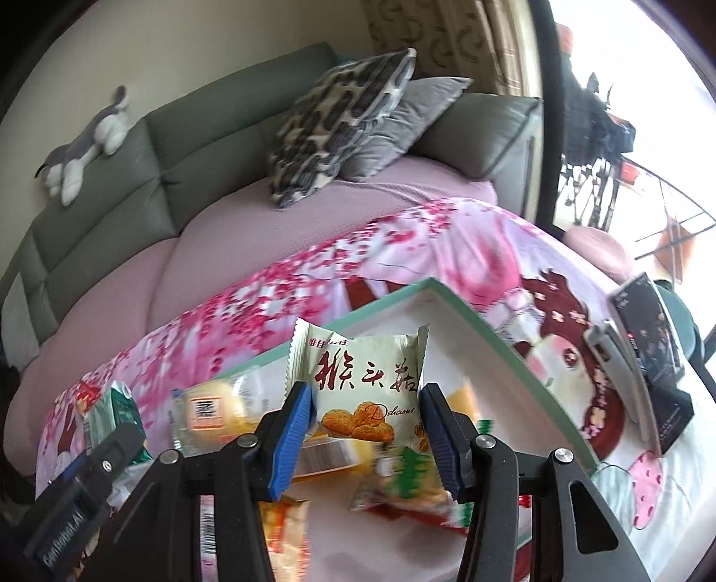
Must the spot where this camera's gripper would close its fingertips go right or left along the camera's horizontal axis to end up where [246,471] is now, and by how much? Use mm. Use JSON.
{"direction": "left", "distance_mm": 33}

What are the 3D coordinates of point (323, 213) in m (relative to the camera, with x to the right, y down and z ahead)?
(-0.070, -0.181, 0.459)

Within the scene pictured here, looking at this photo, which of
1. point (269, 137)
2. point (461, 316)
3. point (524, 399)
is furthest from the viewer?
point (269, 137)

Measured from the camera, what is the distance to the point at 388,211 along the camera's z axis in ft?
1.48

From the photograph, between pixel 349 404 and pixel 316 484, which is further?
pixel 316 484

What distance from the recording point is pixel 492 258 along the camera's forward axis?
30.1cm

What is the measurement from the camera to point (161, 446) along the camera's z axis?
0.711 feet

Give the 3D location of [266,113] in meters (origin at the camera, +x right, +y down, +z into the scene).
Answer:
(-0.341, -0.713, 0.730)

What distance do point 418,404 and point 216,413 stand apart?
0.17m

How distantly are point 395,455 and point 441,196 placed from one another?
0.47 m

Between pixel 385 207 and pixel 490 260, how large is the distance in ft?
0.75

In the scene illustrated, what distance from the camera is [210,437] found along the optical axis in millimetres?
175

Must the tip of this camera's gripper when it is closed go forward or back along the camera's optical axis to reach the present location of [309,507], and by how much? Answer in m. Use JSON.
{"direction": "forward", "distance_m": 0.037}

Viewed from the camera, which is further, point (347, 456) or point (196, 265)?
point (196, 265)

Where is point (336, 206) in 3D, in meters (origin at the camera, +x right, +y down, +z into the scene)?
(-0.047, -0.197, 0.467)

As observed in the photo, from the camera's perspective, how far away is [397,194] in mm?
476

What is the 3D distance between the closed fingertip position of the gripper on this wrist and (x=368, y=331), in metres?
0.14

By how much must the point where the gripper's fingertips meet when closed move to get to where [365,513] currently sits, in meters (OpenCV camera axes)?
(0.001, 0.102, 0.028)

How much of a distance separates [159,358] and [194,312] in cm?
8.8

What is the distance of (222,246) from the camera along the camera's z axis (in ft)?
1.54

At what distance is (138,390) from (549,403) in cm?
45.9

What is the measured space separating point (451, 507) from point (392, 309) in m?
0.18

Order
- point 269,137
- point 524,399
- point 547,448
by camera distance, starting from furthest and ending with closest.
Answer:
point 269,137, point 524,399, point 547,448

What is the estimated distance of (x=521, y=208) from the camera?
2.041 ft

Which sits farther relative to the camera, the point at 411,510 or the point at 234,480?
the point at 411,510

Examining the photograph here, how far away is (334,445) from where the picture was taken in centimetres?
15.7

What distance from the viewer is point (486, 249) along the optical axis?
1.040 ft
